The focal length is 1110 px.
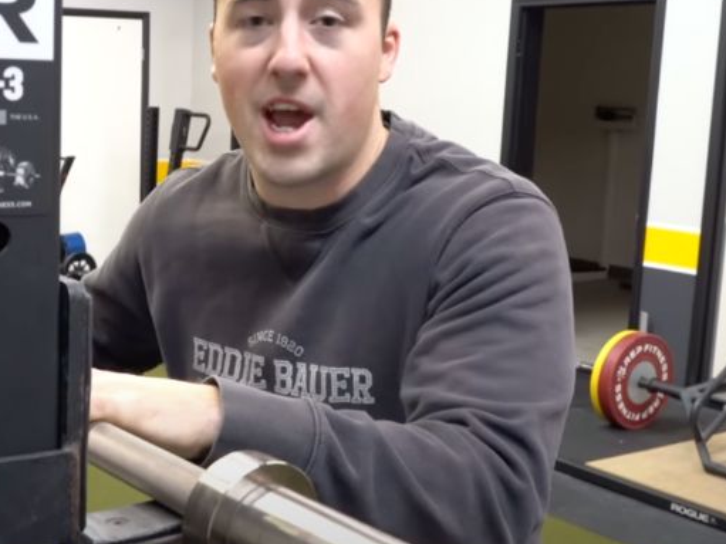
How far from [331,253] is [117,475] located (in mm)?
570

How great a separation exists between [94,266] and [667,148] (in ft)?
13.8

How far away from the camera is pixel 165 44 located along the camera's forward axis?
9505mm

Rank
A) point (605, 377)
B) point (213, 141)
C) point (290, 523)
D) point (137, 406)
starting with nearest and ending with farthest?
1. point (290, 523)
2. point (137, 406)
3. point (605, 377)
4. point (213, 141)

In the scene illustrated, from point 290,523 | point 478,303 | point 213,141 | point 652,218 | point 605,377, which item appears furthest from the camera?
point 213,141

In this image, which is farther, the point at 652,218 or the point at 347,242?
the point at 652,218

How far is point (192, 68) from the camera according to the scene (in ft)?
31.8

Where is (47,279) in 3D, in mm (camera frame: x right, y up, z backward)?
(-191, -4, -662)

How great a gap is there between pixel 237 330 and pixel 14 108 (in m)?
0.77

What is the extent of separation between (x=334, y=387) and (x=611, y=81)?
950 cm

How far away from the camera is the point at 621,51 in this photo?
10.2 metres

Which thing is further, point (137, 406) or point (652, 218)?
point (652, 218)

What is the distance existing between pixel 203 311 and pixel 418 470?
0.50 metres

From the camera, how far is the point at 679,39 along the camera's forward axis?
20.8 ft

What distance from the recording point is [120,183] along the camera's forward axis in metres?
9.29

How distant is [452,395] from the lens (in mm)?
1071

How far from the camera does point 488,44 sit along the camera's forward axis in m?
7.22

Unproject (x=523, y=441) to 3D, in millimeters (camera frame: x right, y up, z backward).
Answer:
(150, -160, -1068)

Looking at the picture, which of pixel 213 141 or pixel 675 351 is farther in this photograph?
pixel 213 141

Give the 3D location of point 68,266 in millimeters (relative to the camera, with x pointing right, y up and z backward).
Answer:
(-2137, 43, -7939)

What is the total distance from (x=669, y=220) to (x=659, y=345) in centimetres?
97

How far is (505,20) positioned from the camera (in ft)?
23.3

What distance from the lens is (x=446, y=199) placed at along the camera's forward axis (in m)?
1.26
